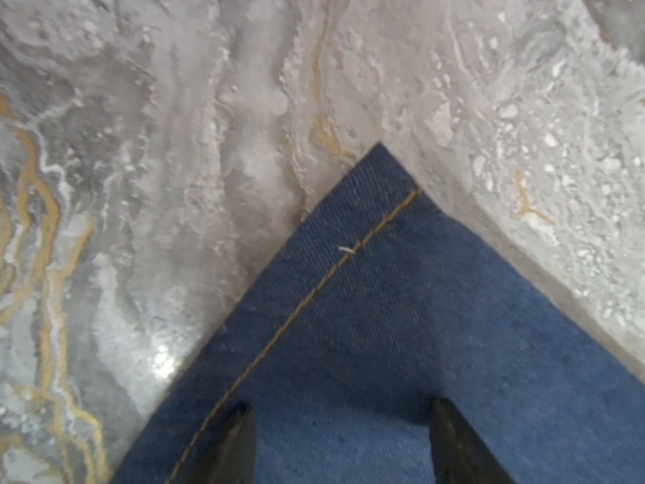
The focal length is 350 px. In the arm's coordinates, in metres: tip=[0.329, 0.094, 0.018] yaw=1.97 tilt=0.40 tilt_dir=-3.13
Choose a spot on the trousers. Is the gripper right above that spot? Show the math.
Trousers: at (392, 358)
Going straight down, the gripper lands at: (334, 405)
Offset right in the image ≈ 0.017 m
Offset up in the image ≈ 0.012 m
Image right, in the arm's axes = (cos(yaw), sin(yaw)) = (cos(1.97), sin(1.97)) = (-0.389, 0.921)
Image up, in the arm's axes = (-sin(yaw), cos(yaw)) = (-0.921, -0.389)
Move = offset right * image right + offset up * image up = 0.017 * (-0.389, 0.921) + 0.012 * (-0.921, -0.389) = (-0.018, 0.011) m
Target = tip + move = (0.329, 0.094) + (-0.018, 0.011) = (0.311, 0.105) m
Distance to move = sqrt((-0.018)^2 + 0.011^2) = 0.021 m
Lined up (within 0.02 m)? 0.021 >= 0.02, so no
